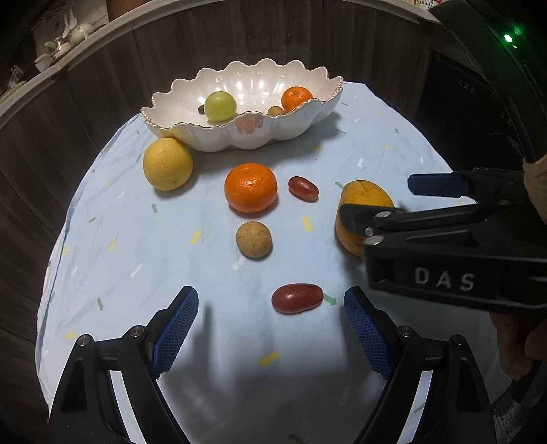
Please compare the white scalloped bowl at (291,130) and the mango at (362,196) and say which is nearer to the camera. The nearer one is the mango.
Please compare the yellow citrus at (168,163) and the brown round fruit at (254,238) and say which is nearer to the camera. The nearer one is the brown round fruit.
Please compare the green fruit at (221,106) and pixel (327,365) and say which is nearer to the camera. The nearer one is pixel (327,365).
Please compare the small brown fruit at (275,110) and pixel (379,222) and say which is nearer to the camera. The nearer one is pixel (379,222).
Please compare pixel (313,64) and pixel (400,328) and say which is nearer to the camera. The nearer one is pixel (400,328).
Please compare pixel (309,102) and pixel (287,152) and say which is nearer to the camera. The nearer one is pixel (309,102).
